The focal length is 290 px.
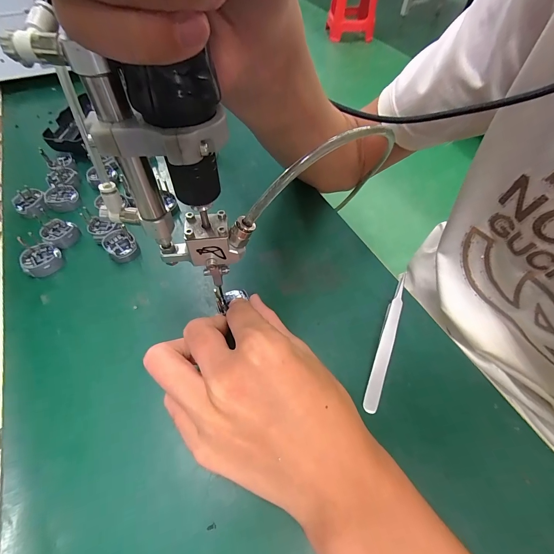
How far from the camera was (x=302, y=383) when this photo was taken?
13.5 cm

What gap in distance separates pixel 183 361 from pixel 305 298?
11.7cm

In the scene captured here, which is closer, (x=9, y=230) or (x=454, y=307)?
(x=9, y=230)

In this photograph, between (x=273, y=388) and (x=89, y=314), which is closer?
(x=273, y=388)

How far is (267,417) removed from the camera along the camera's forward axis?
0.130m

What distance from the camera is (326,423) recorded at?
0.137m

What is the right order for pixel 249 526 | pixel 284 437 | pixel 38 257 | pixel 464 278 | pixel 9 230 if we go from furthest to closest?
pixel 464 278 > pixel 9 230 > pixel 38 257 > pixel 249 526 > pixel 284 437

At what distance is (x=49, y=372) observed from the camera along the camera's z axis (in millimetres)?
202

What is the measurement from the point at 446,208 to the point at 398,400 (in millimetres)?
1149

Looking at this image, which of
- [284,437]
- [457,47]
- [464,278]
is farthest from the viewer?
[464,278]

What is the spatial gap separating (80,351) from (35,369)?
0.028 m

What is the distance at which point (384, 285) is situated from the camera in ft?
0.798

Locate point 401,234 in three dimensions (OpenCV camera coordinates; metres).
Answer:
(0.491, -0.167, 1.156)

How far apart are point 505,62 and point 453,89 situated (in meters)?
0.033

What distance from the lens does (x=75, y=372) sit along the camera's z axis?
204 mm

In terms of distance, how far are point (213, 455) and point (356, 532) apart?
0.231 feet

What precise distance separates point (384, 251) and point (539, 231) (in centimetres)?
95.3

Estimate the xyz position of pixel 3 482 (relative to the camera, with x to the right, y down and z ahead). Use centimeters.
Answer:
(-15.4, 11.6, 16.5)

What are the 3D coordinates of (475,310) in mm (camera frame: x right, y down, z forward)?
(219, 37, 324)

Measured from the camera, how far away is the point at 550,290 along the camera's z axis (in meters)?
0.262

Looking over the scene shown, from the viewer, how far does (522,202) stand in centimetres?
24.4

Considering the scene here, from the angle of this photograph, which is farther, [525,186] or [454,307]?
[454,307]

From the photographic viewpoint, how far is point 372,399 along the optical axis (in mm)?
192
